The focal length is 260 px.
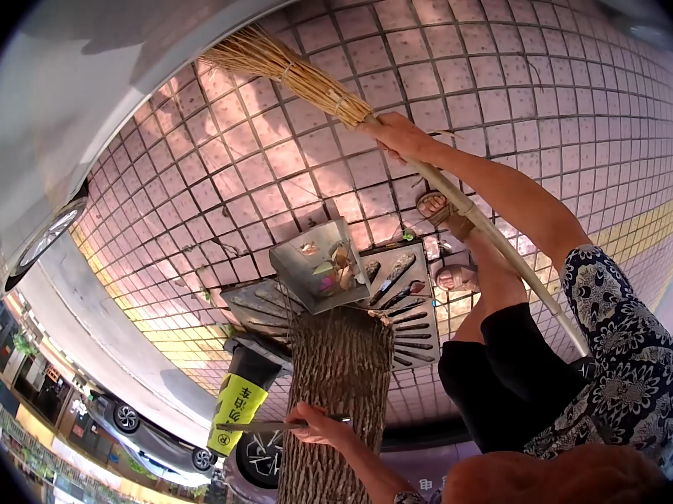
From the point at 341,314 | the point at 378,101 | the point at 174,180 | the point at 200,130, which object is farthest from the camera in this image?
the point at 341,314

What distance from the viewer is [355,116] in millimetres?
412

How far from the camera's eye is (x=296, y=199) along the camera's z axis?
0.789 m

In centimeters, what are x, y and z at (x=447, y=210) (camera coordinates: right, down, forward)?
(32.5, -12.2, 70.4)

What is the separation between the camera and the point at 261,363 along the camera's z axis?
3.481 ft

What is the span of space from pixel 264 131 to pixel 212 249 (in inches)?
19.56

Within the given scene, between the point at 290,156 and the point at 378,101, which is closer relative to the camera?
the point at 378,101

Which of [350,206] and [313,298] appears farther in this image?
[313,298]

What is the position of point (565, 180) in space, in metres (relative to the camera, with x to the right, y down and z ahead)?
(0.824, -0.261, 0.631)

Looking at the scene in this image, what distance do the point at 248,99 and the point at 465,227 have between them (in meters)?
0.737

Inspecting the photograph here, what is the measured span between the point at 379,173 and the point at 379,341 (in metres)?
0.633

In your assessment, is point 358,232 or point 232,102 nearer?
point 232,102

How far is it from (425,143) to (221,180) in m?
0.644

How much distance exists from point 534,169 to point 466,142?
28.1 cm

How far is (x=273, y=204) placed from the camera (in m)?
0.800

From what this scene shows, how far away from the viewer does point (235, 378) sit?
0.981 m

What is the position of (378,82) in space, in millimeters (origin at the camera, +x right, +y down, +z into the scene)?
(106, -451, 573)

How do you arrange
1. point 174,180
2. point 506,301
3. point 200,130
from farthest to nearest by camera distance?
point 174,180
point 200,130
point 506,301

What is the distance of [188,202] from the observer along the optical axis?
807mm

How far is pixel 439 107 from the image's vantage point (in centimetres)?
59.4

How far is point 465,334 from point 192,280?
1.062 metres

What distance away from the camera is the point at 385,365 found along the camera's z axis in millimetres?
885

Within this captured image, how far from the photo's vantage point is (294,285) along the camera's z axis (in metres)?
0.896
